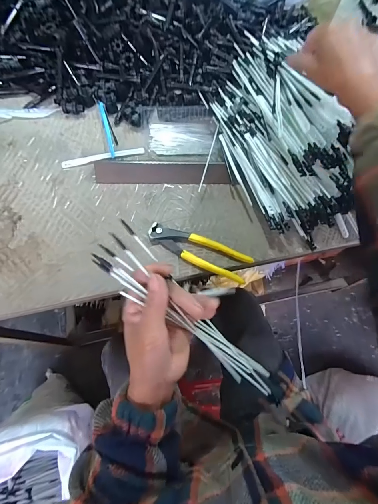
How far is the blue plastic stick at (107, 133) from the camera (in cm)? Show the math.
Edge pixels: (100, 101), (114, 158)
True size parallel to the image plane ≈ 10.6 cm
Apparent size = sqrt((114 - 100)^2 + (158 - 101)^2) = 59 px
Focal length ≈ 280 px
Distance = focal length * true size / apparent size = 280 * 10.6 / 59 = 50.3 cm
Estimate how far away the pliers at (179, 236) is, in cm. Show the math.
Edge pixels: (152, 223), (252, 263)
True size parallel to the image plane ≈ 16.4 cm
Apparent size = sqrt((252 - 152)^2 + (263 - 223)^2) = 108 px
Distance = focal length * true size / apparent size = 280 * 16.4 / 108 = 42.5 cm
